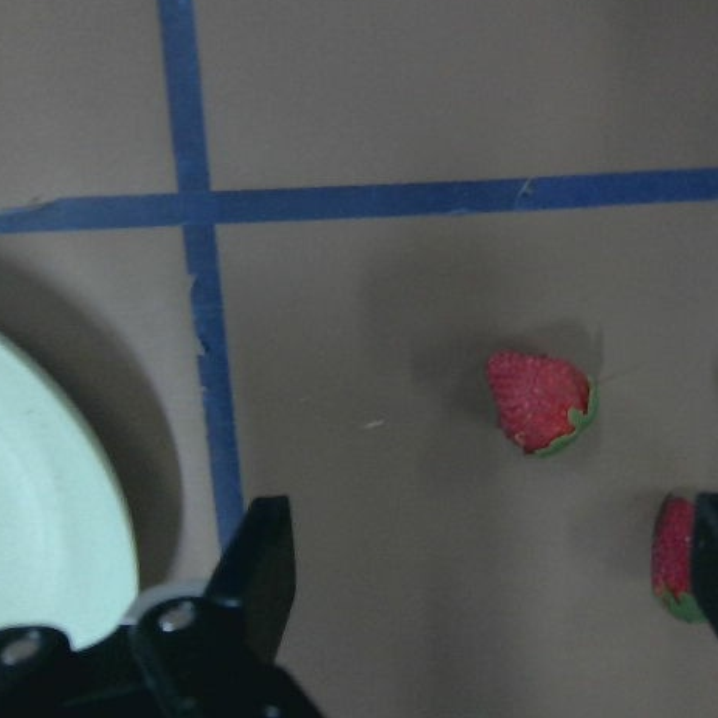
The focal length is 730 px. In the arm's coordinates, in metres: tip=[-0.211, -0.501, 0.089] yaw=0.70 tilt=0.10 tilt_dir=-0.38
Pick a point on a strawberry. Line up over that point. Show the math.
Strawberry: at (545, 396)
Spot straight below the gripper: (467, 392)
Offset right in the picture ~ 0.022 m
Offset up in the picture ~ 0.005 m
Picture right, in the arm's axes = (cos(yaw), sin(yaw)) = (cos(0.70), sin(0.70)) = (0.765, 0.644)
Picture up, in the arm's axes = (-sin(yaw), cos(yaw)) = (-0.644, 0.765)
Move = offset right * picture right + offset up * picture up = 0.022 * (0.765, 0.644) + 0.005 * (-0.644, 0.765) = (0.014, 0.018) m
Target = tip + move = (-0.211, -0.501) + (0.014, 0.018) = (-0.197, -0.483) m
Length of the move = sqrt(0.014**2 + 0.018**2) = 0.023 m
Already lined up (within 0.02 m)? 0.023 >= 0.02, so no
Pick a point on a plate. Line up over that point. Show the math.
Plate: at (31, 534)
Spot straight below the gripper: (467, 392)
Offset right in the picture ~ -0.144 m
Offset up in the picture ~ -0.041 m
Picture right, in the arm's axes = (cos(yaw), sin(yaw)) = (cos(0.70), sin(0.70)) = (0.765, 0.644)
Picture up, in the arm's axes = (-sin(yaw), cos(yaw)) = (-0.644, 0.765)
Move = offset right * picture right + offset up * picture up = -0.144 * (0.765, 0.644) + (-0.041) * (-0.644, 0.765) = (-0.084, -0.124) m
Target = tip + move = (-0.211, -0.501) + (-0.084, -0.124) = (-0.295, -0.625) m
Length of the move = sqrt((-0.084)**2 + (-0.124)**2) = 0.150 m
Already lined up (within 0.02 m)? 0.150 >= 0.02, so no
